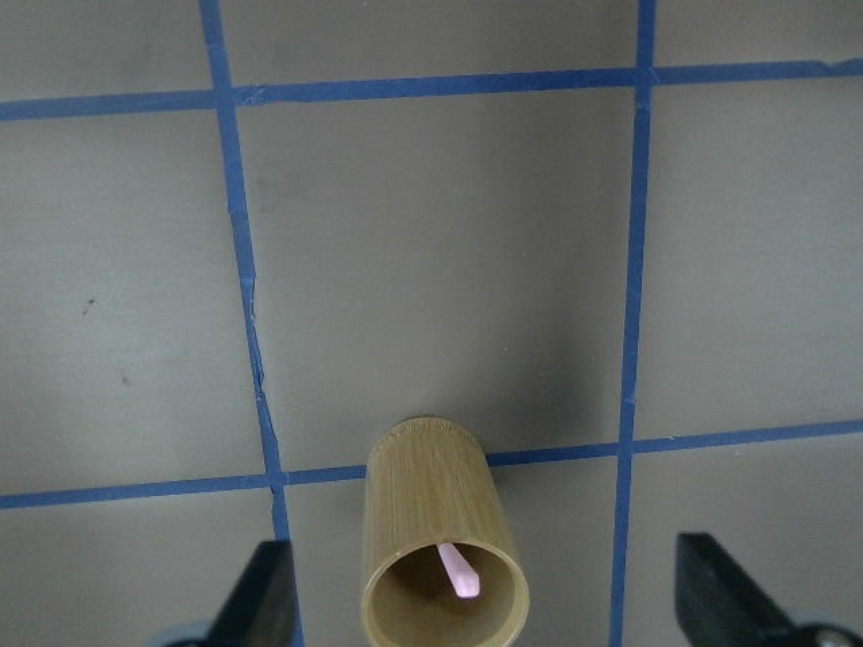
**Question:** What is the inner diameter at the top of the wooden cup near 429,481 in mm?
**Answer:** ~72 mm

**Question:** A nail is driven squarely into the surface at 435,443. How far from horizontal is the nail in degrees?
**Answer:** ~0 degrees

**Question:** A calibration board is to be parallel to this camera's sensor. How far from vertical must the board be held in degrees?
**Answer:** ~72 degrees

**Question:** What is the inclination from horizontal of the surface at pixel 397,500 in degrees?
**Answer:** ~90 degrees

